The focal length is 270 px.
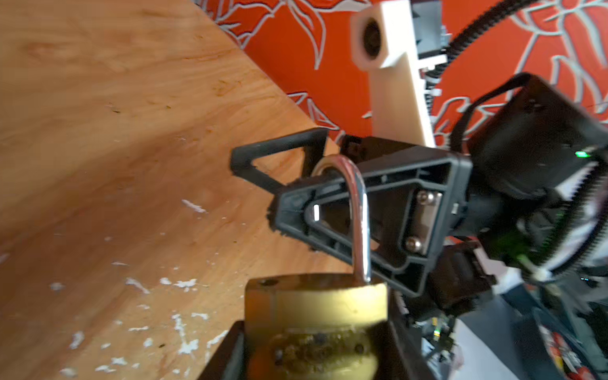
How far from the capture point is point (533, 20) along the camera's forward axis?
1.497ft

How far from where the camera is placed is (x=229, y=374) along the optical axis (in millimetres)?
76

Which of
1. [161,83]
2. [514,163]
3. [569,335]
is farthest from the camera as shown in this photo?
[569,335]

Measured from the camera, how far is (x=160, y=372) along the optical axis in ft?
0.778

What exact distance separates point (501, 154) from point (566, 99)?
0.139 ft

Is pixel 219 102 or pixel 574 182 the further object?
pixel 219 102

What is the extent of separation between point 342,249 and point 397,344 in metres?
0.045

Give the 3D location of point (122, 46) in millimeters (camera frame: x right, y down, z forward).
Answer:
(-278, -207, 415)

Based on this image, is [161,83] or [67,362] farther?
[161,83]

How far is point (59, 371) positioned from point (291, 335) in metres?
0.228

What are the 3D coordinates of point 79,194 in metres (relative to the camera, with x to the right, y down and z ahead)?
(-0.223, 0.004, 0.274)

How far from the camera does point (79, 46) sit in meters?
0.368

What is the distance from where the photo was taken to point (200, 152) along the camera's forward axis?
0.390 m

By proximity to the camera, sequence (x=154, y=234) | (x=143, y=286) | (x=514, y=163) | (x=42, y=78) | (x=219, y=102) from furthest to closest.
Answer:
(x=219, y=102), (x=42, y=78), (x=154, y=234), (x=143, y=286), (x=514, y=163)

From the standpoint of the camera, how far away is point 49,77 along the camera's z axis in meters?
0.321

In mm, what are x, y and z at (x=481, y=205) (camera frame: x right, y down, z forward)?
(135, 11, 198)

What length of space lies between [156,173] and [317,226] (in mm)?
291

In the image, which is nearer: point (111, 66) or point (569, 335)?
point (111, 66)

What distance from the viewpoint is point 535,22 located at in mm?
457

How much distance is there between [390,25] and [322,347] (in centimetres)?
14.7

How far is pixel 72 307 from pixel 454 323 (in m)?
0.523

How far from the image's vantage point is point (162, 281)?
275mm

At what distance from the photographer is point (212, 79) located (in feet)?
1.629
